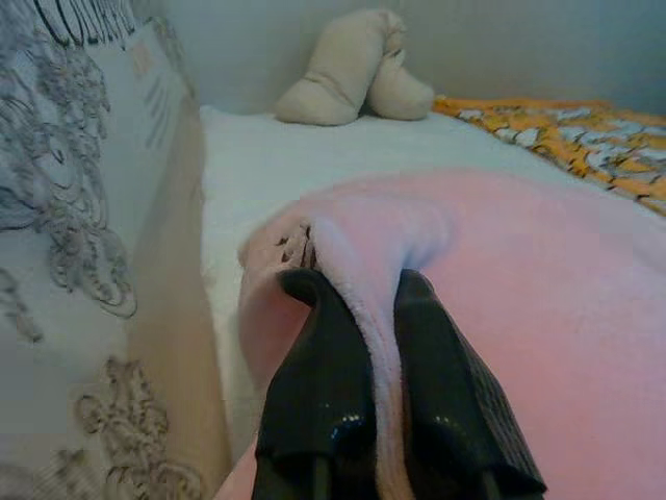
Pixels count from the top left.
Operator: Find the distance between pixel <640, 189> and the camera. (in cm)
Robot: 83.1 cm
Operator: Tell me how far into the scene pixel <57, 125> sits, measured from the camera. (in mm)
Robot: 314 mm
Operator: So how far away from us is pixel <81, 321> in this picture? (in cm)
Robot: 26.4 cm
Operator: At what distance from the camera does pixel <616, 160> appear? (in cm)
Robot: 98.4 cm
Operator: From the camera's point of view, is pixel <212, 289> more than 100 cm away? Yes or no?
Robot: no
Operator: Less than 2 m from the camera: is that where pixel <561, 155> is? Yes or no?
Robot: yes
